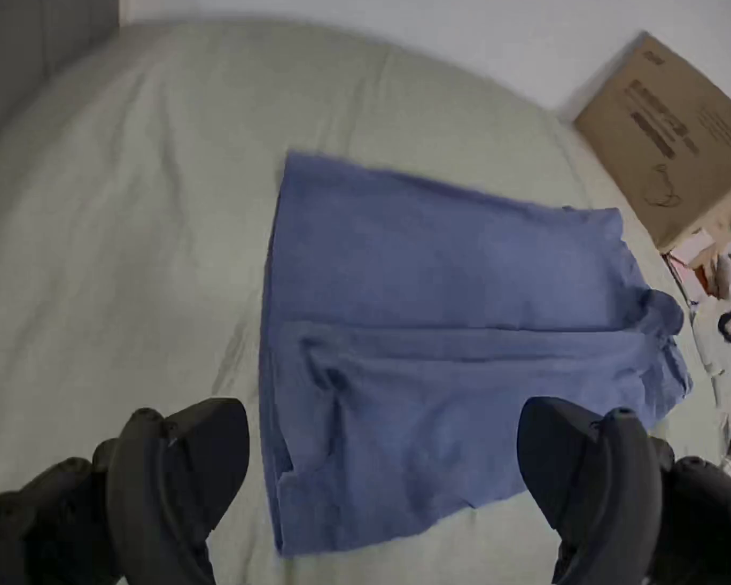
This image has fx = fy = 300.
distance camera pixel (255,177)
about 0.273 m
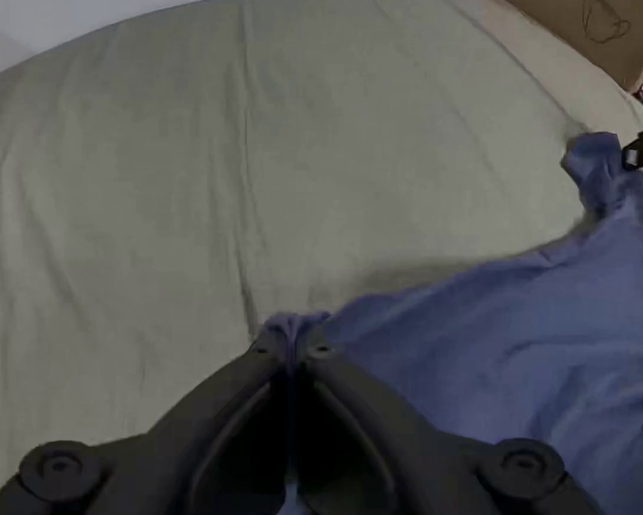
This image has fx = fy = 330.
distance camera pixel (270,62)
about 0.412 m
